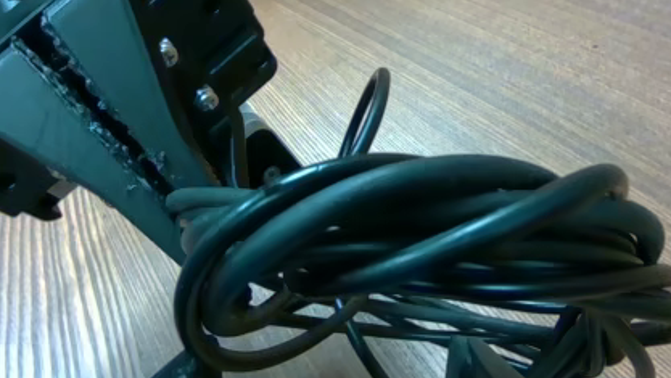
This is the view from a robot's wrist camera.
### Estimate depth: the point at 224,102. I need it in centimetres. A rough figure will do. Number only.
16

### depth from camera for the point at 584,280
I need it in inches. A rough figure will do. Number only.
3

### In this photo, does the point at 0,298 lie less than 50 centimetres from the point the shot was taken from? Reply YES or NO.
YES

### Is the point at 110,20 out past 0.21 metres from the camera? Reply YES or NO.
NO

